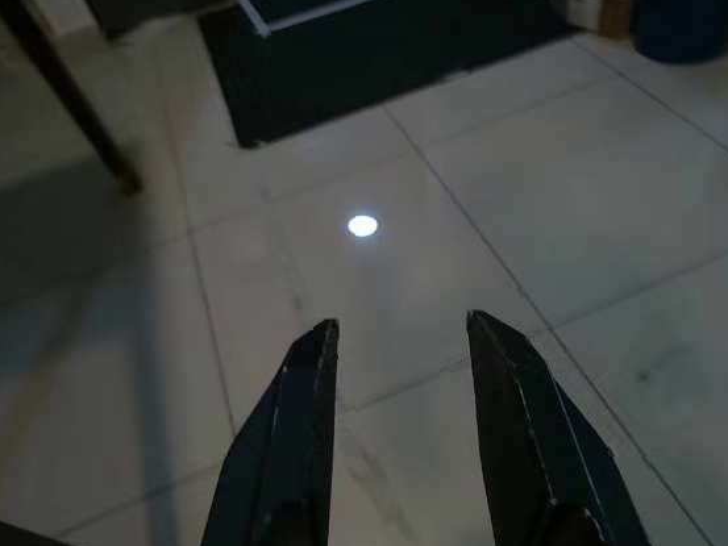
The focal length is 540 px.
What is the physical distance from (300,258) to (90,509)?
0.543 meters

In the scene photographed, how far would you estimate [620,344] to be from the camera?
2.778ft

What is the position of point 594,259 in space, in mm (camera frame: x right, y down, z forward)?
(403, -24, 944)

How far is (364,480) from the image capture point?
0.771 meters

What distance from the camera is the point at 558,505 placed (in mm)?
67

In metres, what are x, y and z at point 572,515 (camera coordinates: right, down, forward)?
(0.026, 0.030, 0.068)

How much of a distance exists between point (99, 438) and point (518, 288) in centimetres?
74.5

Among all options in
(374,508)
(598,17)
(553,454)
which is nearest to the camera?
(553,454)

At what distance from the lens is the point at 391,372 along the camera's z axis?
871 mm

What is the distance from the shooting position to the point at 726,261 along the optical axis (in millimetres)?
899

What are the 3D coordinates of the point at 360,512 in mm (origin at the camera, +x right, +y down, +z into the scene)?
(-6, 330, 744)

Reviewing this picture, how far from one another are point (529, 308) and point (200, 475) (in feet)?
1.934

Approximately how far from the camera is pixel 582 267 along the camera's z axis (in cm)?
93.8

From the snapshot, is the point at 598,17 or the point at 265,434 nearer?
the point at 265,434

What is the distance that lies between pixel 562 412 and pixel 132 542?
880mm

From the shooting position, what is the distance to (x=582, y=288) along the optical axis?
913 millimetres

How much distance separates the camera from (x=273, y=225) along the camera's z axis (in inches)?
44.34

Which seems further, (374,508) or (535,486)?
(374,508)

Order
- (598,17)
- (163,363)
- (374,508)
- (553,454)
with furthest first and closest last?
(598,17) > (163,363) > (374,508) > (553,454)

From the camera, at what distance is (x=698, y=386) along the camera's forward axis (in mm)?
793

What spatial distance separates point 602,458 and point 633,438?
79.4cm

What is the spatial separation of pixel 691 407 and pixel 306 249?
0.698 m
